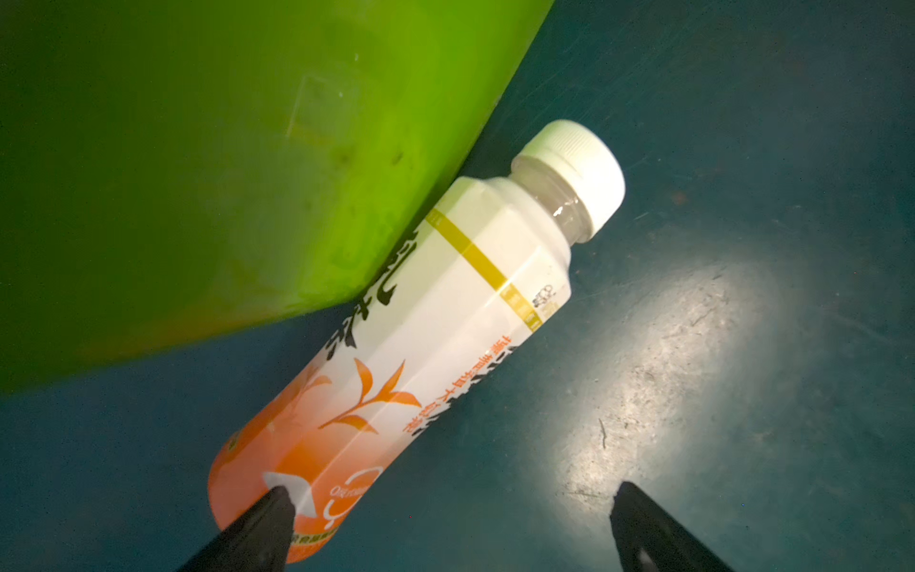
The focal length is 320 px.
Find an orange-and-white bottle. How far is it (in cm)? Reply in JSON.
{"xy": [472, 284], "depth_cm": 9.9}
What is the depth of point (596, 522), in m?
0.16
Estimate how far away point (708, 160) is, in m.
0.14
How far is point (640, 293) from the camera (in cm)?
15.1
